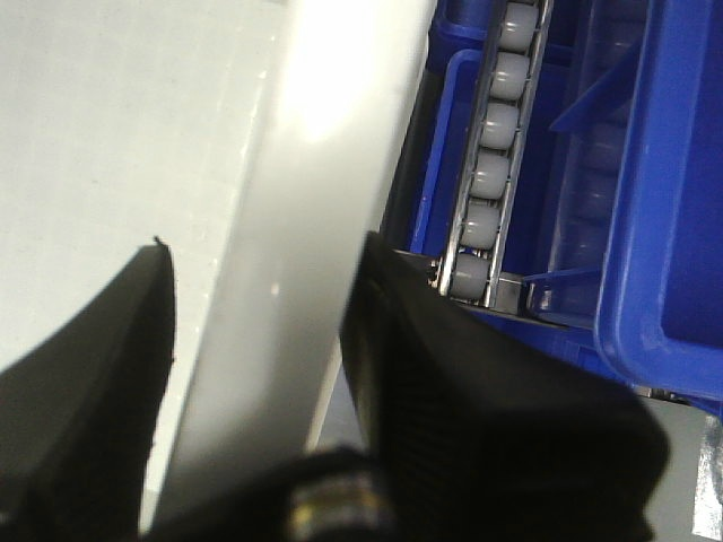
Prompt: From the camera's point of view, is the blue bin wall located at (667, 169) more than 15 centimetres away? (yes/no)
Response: yes

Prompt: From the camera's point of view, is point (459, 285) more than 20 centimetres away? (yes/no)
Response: yes

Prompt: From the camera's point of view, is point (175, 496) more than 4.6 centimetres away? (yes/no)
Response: yes

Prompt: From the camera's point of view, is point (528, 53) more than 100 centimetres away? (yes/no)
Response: no

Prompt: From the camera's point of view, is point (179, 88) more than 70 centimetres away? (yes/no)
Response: no

